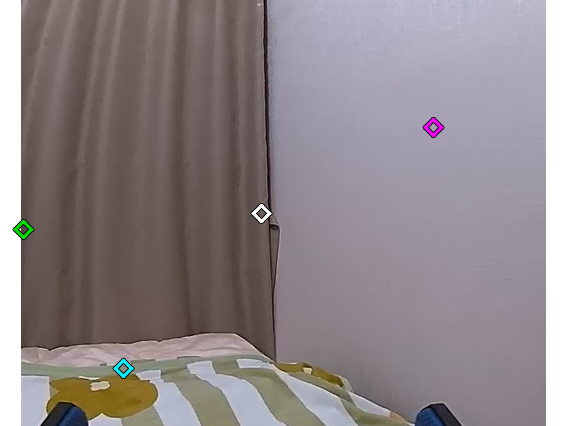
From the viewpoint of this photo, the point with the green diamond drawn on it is 103.2 cm away.
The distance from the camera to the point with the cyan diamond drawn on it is 90.7 cm.
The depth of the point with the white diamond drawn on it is 137.4 cm.
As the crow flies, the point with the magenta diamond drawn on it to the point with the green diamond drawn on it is 116.9 cm.
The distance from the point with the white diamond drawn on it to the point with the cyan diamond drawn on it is 70.0 cm.
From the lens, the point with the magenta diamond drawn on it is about 81.0 cm away.
